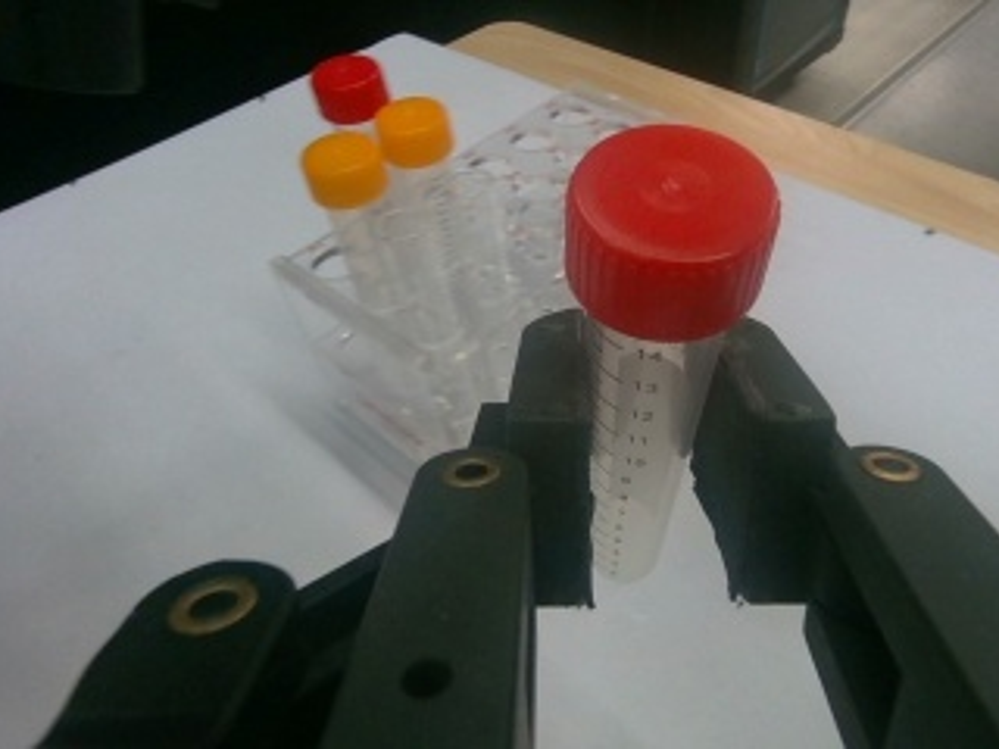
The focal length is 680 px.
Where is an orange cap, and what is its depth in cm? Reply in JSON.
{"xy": [416, 138], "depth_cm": 18.4}
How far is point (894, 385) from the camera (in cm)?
27.8
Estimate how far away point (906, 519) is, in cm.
6.4
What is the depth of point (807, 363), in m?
0.29
